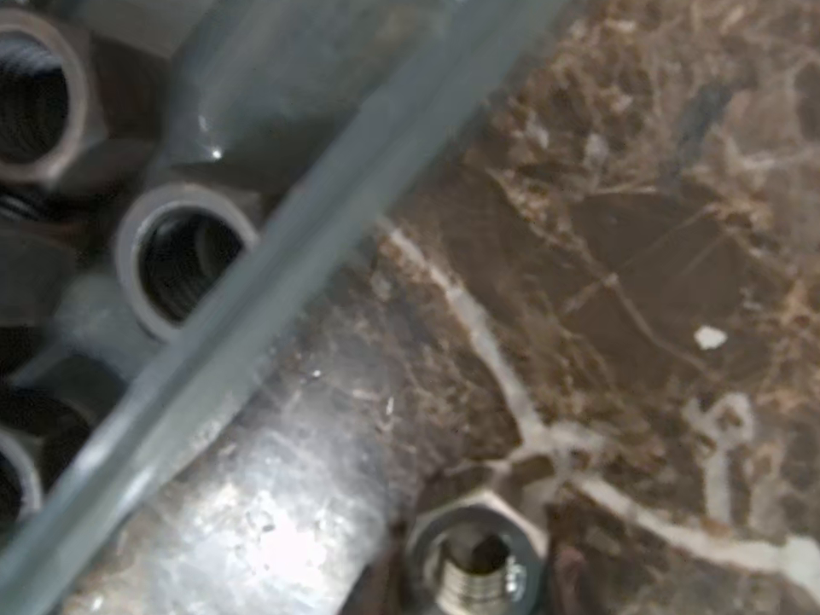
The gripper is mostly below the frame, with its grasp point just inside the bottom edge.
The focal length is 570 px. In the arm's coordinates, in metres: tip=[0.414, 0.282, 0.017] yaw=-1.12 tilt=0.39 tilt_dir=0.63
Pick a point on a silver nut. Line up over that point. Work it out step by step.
Silver nut: pixel (473, 566)
Going straight down, the gripper lands at: (471, 591)
Offset right in the image ≈ 0.000 m
Offset up in the image ≈ 0.003 m
Image right, in the arm's axes = (cos(yaw), sin(yaw)) = (cos(-1.12), sin(-1.12)) = (0.436, -0.900)
Image up, in the arm's axes = (-sin(yaw), cos(yaw)) = (0.900, 0.436)
Move = offset right × image right + offset up × image up = 0.000 × (0.436, -0.900) + 0.003 × (0.900, 0.436) = (0.003, 0.001) m
Target = tip + move = (0.414, 0.282) + (0.003, 0.001) = (0.417, 0.283) m
Distance to move = √(0.003² + 0.001²) = 0.003 m
Lined up to begin with (within 0.02 m)? 0.003 < 0.02, so yes
